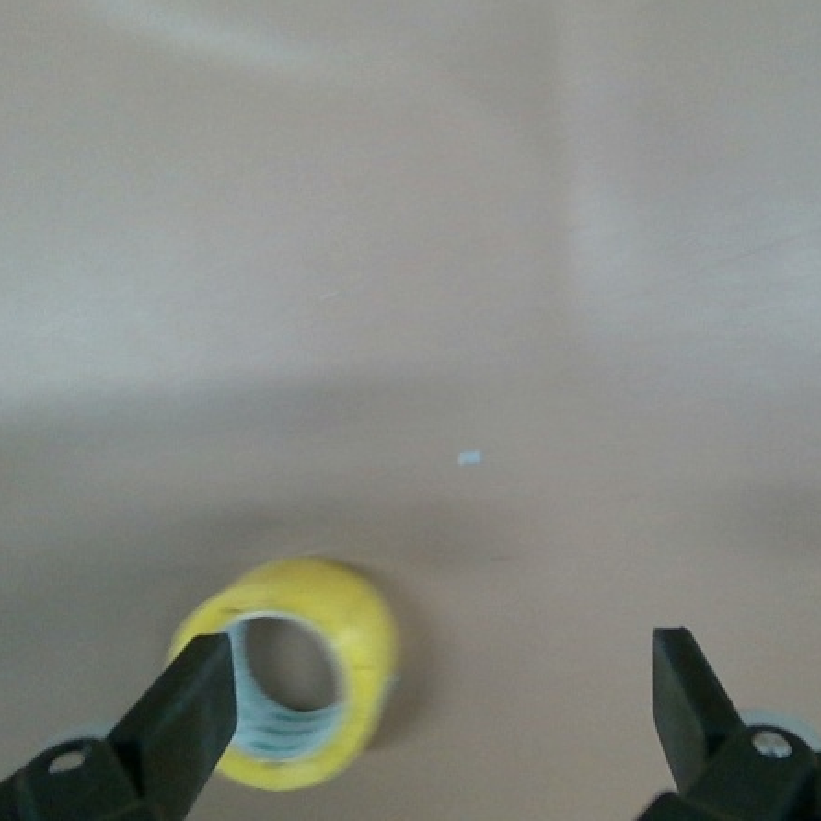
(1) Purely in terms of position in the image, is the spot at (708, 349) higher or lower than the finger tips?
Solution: Higher.
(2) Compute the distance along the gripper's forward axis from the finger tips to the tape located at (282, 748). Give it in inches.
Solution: 7.4 inches.
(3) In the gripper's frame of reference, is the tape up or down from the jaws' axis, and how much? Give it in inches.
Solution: Down: 6.0 inches.
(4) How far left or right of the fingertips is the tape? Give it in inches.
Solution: Left: 3.8 inches.
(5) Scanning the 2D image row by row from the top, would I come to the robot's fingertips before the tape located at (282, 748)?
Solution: Yes.
